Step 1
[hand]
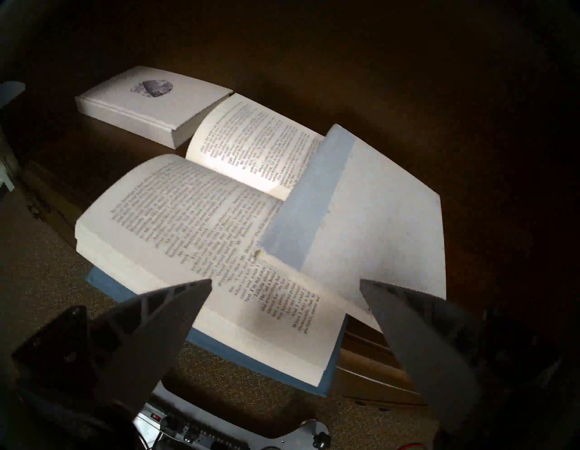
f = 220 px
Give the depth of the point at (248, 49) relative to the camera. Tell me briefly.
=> Depth: 0.306 m.
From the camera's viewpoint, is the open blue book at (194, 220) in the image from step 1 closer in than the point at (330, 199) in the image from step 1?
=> yes
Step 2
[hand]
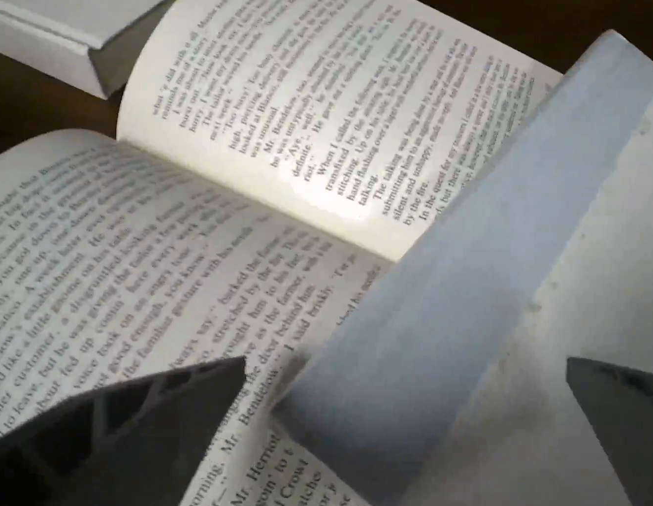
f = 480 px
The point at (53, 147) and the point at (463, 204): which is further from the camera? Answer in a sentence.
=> I'd go with the point at (53, 147).
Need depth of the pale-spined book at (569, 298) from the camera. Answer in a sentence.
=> It's roughly 0.141 m from the lens.
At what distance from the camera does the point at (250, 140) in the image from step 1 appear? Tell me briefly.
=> Approximately 0.265 m.
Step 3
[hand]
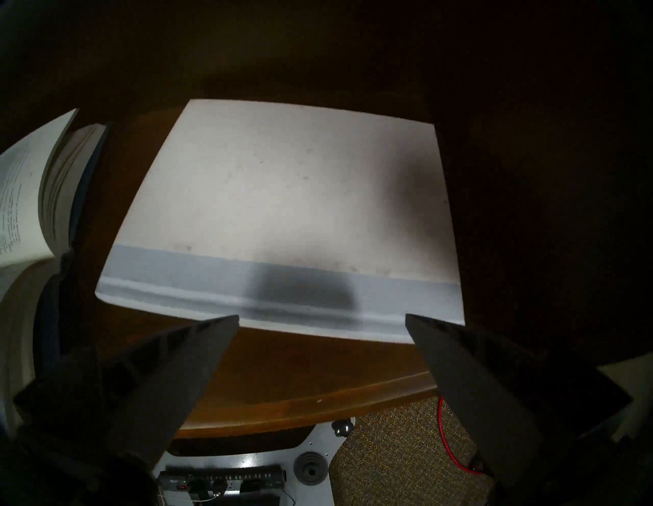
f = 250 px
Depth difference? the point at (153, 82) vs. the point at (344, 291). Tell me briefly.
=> About 0.057 m further away.
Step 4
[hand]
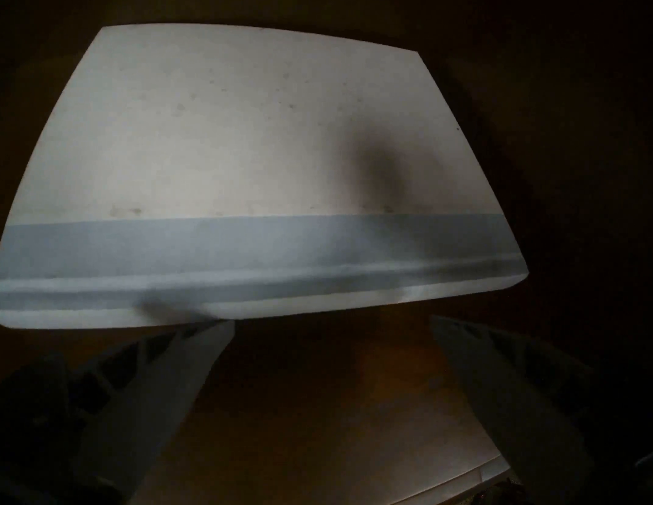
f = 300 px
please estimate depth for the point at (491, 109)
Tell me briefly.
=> 0.172 m, roughly.
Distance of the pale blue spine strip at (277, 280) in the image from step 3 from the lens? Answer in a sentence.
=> The depth is 0.152 m.
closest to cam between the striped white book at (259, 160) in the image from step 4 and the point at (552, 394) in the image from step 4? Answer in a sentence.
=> The closer one is the point at (552, 394) in the image from step 4.
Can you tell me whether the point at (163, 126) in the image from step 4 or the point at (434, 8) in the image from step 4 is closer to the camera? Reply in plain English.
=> The point at (163, 126) in the image from step 4, it seems.
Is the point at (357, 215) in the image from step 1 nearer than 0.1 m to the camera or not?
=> no
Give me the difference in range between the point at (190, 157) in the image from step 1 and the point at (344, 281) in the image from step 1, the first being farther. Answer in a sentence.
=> My estimate is 0.081 m.
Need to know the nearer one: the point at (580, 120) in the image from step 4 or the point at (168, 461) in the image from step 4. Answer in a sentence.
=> Pretty sure it's the point at (168, 461) in the image from step 4.
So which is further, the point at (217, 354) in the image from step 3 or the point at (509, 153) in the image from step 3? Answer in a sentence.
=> The point at (509, 153) in the image from step 3 is deeper.
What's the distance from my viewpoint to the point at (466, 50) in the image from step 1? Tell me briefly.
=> Estimated at 0.198 m.
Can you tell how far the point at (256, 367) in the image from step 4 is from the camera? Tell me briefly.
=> Depth: 0.116 m.
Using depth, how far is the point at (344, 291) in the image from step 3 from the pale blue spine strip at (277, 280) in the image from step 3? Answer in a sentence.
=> My estimate is 0.041 m.
